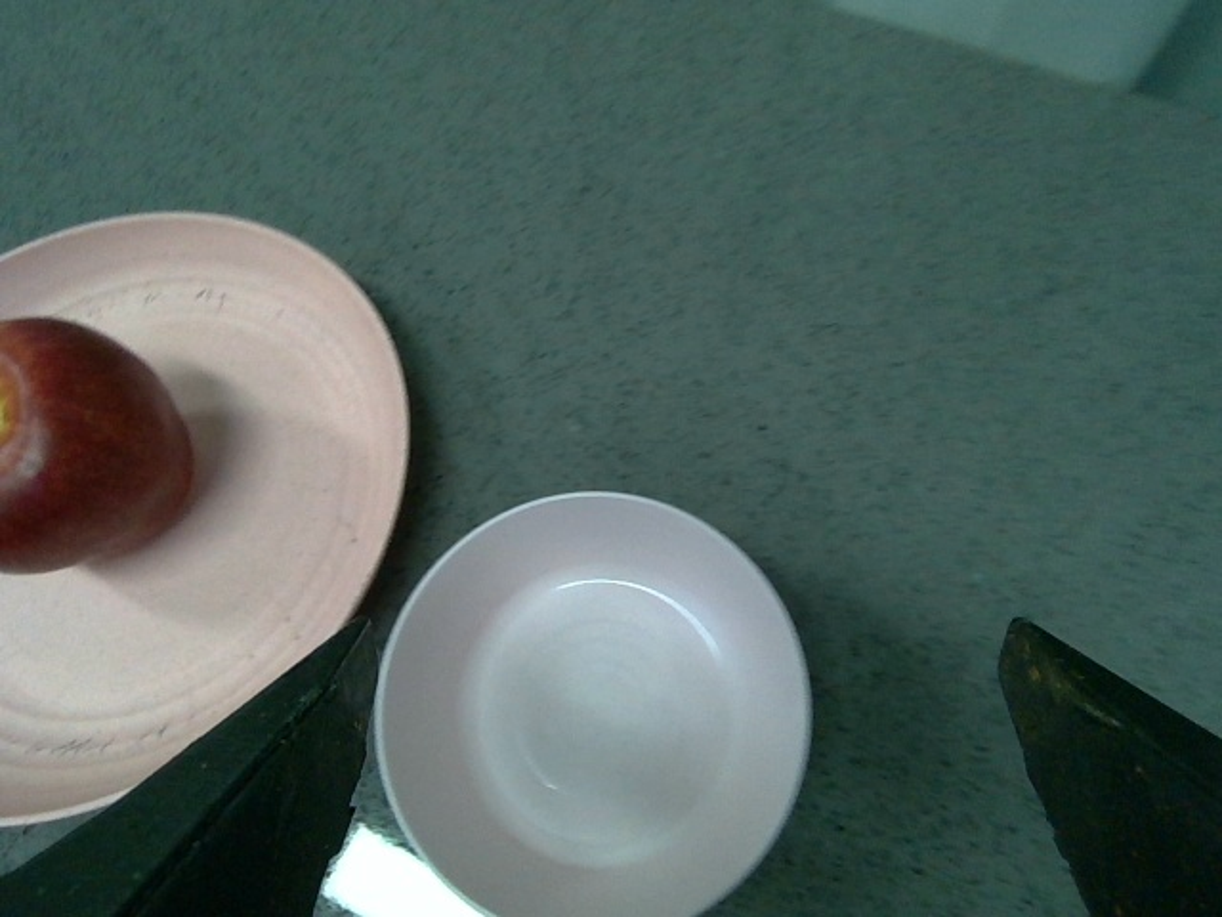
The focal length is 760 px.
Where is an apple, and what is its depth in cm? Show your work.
Location: (96, 440)
Endpoints: (96, 331), (96, 558)
Span in the image = 558 − 331 = 227 px
True span ≈ 7.5 cm
Distance from the camera = focal length × true span ÷ span in the image = 760 × 7.5 ÷ 227 = 25.1 cm
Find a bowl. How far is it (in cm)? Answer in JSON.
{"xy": [592, 707], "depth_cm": 25.4}
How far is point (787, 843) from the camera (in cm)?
23.9
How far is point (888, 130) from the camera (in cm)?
36.1
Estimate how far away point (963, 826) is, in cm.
23.7
